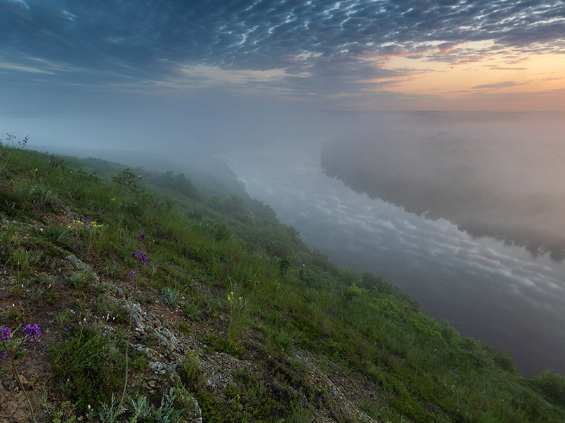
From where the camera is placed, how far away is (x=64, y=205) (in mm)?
6243

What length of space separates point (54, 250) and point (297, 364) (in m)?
4.07

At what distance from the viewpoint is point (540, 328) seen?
45756 mm

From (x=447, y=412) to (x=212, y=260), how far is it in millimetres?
5993

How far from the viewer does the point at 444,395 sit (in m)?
6.82

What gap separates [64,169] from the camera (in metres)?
9.42

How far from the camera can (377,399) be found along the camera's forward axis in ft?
18.1

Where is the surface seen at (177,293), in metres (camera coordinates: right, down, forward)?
(-1.80, 1.38, 4.79)

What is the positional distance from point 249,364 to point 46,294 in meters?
2.69

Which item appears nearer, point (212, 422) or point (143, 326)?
point (212, 422)

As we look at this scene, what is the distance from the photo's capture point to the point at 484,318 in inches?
1783

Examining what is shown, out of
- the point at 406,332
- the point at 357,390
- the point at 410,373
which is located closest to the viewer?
the point at 357,390

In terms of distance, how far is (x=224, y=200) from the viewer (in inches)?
2420

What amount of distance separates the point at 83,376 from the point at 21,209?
4.28m

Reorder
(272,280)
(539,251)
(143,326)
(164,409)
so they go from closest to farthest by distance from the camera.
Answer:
(164,409) < (143,326) < (272,280) < (539,251)

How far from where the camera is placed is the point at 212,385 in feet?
10.8

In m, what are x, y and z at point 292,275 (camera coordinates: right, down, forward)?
(0.31, 2.46, 11.19)

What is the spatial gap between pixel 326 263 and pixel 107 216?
33147 mm

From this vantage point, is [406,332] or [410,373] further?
[406,332]

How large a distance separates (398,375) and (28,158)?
13.0 metres

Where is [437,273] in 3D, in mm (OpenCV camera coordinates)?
(28623, 11566, 56731)

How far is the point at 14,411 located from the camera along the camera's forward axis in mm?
2084

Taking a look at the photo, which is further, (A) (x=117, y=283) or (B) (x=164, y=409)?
(A) (x=117, y=283)
